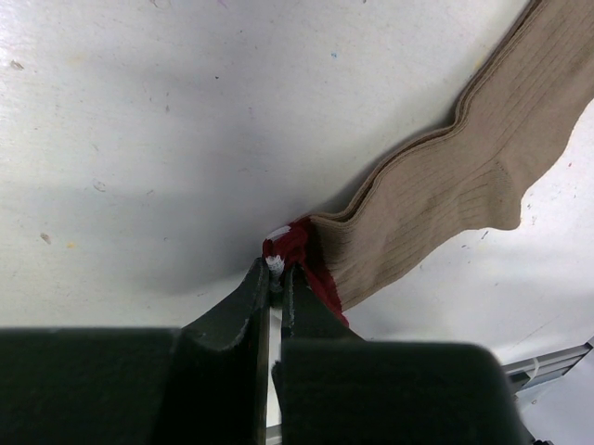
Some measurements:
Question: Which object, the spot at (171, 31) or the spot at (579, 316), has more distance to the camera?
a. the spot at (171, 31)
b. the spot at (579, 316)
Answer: b.

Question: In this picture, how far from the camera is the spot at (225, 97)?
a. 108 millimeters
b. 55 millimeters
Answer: a.

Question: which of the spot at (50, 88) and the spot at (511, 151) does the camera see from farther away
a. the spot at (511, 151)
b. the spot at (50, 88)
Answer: a.

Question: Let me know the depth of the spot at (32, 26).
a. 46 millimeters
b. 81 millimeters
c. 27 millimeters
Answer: b.

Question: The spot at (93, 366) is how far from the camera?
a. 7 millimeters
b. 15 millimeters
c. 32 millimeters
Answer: c.

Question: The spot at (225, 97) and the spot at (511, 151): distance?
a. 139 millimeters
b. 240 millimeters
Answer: a.

